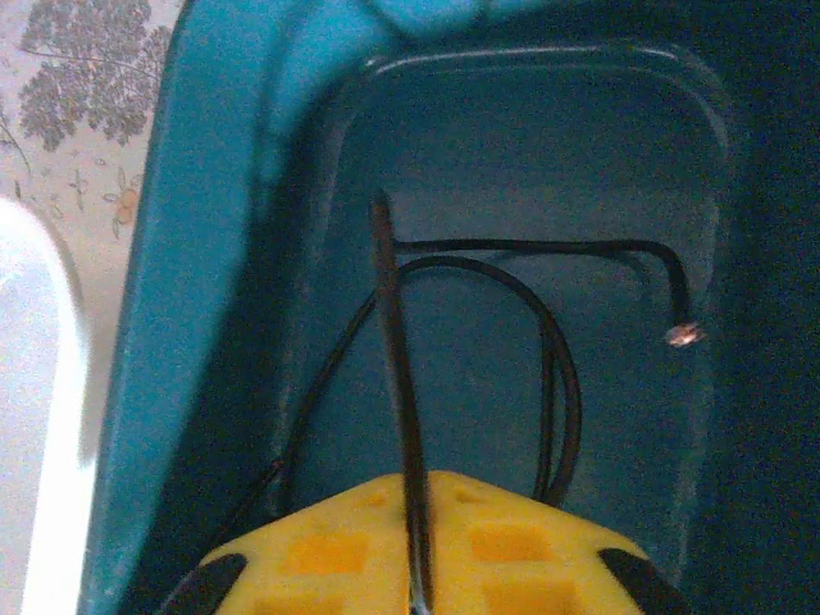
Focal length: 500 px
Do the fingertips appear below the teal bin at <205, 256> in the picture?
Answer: Yes
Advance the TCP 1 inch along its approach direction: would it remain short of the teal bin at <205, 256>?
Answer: Yes
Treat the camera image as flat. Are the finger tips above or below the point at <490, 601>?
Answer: Above
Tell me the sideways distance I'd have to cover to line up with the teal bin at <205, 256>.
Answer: Left 6.3 centimetres
